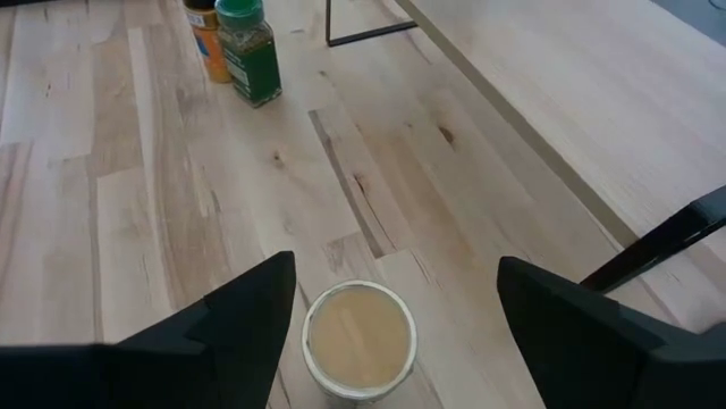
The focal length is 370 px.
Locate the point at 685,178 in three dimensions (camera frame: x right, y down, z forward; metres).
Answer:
(0.179, -0.016, 0.203)

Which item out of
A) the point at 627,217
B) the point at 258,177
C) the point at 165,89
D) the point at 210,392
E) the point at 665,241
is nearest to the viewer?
the point at 210,392

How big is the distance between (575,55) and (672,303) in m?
0.23

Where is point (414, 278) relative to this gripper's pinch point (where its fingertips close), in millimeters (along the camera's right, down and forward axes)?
(33, 43, 210)

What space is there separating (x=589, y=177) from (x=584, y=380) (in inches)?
6.29

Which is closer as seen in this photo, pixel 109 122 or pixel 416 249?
pixel 416 249

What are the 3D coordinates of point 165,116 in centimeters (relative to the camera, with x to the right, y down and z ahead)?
(-22.2, -10.1, 40.7)

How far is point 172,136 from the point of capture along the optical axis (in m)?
0.39

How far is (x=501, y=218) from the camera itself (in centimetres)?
35.7

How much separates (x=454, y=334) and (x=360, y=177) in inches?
6.78

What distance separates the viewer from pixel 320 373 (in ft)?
0.57

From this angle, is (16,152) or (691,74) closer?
(691,74)

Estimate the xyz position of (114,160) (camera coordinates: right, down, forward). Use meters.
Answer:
(-0.255, -0.047, 0.371)

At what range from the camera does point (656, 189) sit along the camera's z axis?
0.20 metres

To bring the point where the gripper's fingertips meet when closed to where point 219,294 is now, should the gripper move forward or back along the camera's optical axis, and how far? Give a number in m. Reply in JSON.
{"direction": "back", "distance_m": 0.033}

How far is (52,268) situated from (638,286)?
508 millimetres

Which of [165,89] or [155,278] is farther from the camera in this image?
[165,89]

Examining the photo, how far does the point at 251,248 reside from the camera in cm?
32.7

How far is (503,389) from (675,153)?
0.20 m

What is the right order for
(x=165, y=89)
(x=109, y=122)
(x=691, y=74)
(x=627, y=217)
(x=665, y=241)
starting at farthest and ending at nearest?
(x=165, y=89), (x=109, y=122), (x=691, y=74), (x=627, y=217), (x=665, y=241)

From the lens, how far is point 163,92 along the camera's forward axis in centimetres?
42.8

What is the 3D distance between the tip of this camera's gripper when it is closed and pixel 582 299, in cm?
4.8

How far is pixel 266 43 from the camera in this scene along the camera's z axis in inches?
14.49

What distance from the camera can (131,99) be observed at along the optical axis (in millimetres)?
420

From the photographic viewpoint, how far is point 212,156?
38.1 centimetres

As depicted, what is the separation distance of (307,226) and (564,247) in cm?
24.1

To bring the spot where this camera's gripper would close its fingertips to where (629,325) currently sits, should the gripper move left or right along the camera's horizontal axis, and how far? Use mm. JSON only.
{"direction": "right", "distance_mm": 37}
